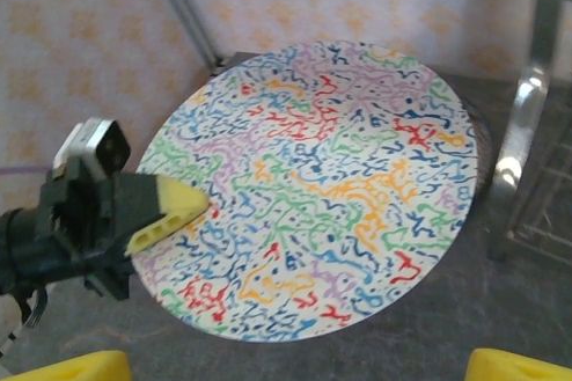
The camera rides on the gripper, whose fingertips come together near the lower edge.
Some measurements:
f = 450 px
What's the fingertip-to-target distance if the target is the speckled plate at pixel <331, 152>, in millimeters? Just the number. 246
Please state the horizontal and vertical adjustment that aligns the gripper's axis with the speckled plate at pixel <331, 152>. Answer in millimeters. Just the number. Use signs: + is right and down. [25, 39]
